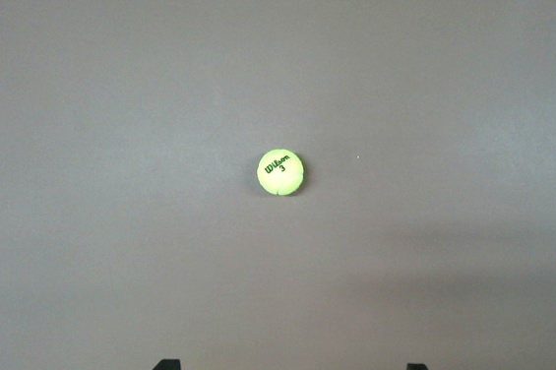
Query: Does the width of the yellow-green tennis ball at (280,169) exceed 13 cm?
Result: no
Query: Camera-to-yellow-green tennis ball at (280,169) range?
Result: 55.0 cm
